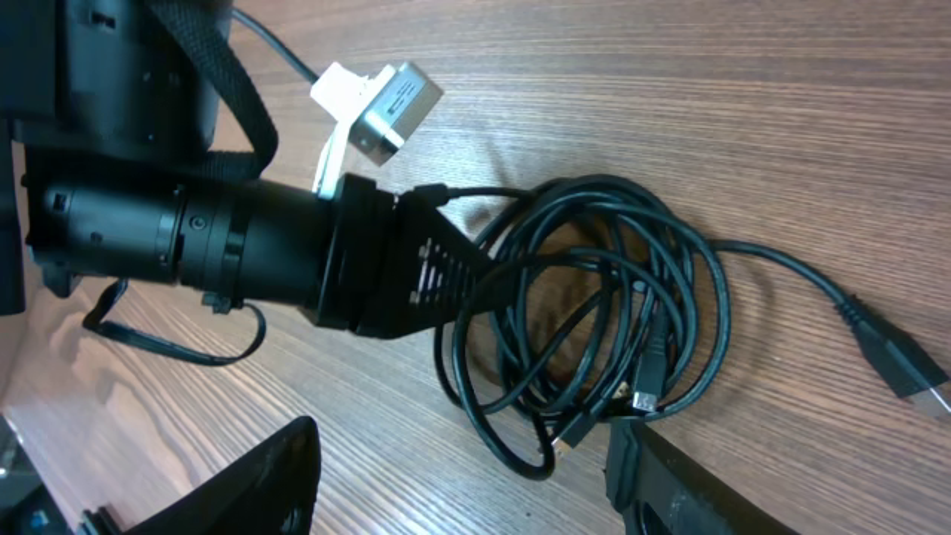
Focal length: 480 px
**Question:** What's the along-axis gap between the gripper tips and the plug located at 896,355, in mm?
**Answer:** 85 mm.

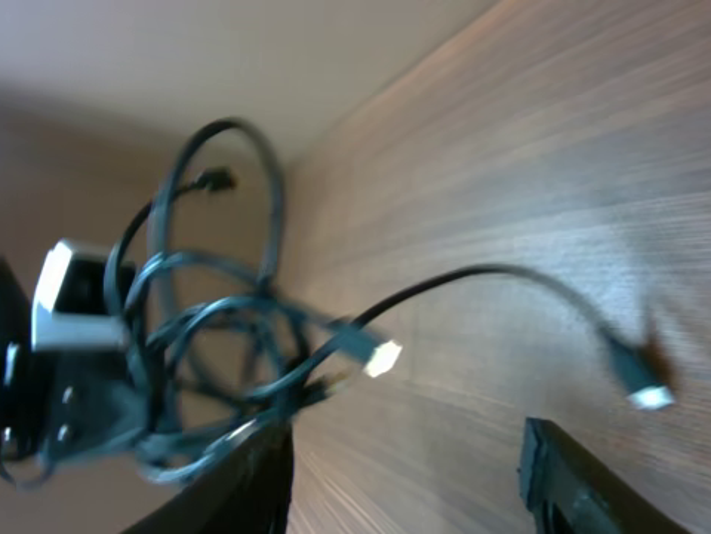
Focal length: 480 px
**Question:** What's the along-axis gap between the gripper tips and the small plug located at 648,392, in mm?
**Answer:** 140 mm.

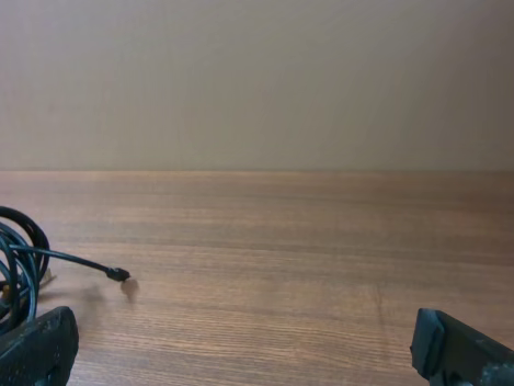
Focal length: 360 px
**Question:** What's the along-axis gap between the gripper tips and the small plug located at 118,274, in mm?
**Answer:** 238 mm.

